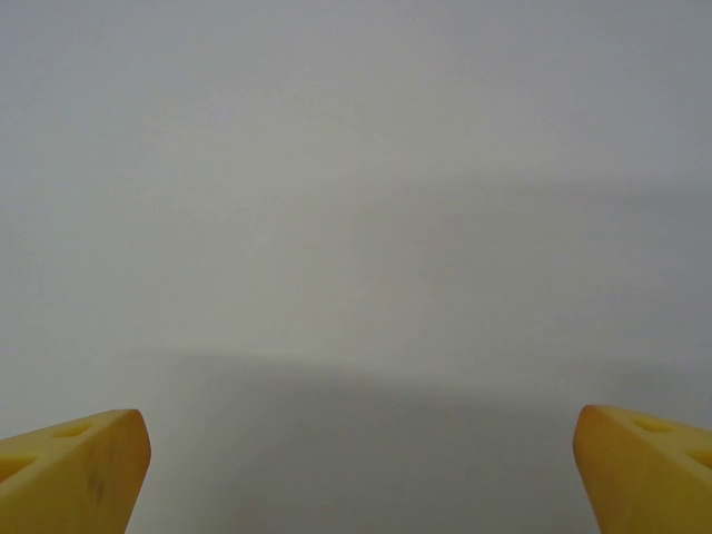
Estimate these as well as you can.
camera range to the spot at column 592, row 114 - 20 cm
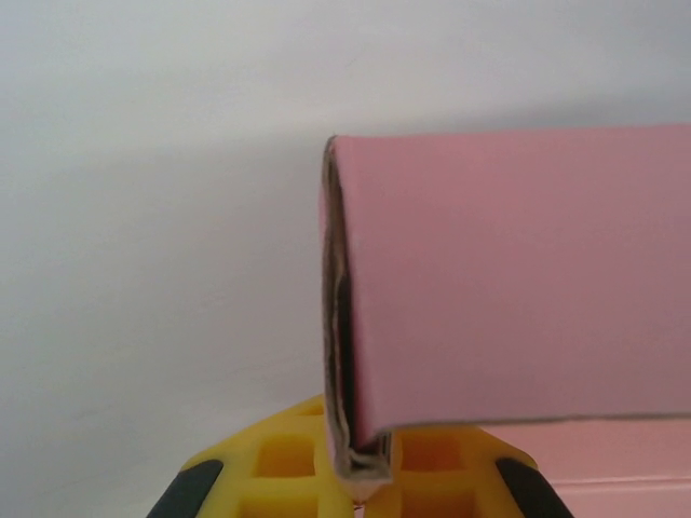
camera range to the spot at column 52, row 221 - 19 cm
